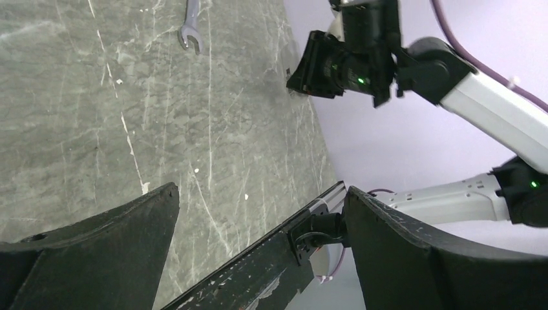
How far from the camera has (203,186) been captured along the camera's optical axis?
0.387 meters

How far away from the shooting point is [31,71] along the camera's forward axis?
250 mm

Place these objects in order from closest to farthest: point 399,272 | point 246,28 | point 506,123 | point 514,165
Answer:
point 399,272
point 506,123
point 514,165
point 246,28

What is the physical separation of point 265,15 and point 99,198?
59.9cm

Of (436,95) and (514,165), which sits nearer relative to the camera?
(436,95)

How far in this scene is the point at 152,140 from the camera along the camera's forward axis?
337mm

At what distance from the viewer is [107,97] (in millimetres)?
303

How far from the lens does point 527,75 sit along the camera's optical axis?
2.006 feet

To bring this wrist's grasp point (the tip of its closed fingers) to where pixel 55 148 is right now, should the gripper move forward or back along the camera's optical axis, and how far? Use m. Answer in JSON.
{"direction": "forward", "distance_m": 0.101}

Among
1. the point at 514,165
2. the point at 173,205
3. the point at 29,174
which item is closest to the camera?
the point at 173,205

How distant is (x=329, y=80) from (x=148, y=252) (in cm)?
38.0

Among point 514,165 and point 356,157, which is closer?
point 514,165

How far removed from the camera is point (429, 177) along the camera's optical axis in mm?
742

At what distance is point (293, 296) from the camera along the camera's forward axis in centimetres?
48.8

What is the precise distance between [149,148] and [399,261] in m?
0.310

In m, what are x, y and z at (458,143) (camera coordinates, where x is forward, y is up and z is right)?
(0.690, 0.034, 0.462)

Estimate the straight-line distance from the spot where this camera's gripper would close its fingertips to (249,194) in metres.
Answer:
0.322

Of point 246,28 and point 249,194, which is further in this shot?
point 246,28

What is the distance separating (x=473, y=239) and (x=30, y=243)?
0.911 metres

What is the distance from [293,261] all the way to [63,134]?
409mm

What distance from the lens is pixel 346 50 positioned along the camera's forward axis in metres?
0.403

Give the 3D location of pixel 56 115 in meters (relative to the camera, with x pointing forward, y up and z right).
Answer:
(0.257, 0.038, -0.202)

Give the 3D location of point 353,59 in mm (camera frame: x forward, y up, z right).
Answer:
(376, 132, 109)

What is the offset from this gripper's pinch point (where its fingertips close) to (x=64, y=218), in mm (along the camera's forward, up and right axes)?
(93, -37, -177)

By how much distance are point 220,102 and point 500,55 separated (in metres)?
0.640

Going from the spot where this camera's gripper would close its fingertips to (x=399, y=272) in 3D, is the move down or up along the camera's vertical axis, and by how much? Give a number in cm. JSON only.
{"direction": "down", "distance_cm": 1.8}

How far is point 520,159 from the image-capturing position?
1.268 ft
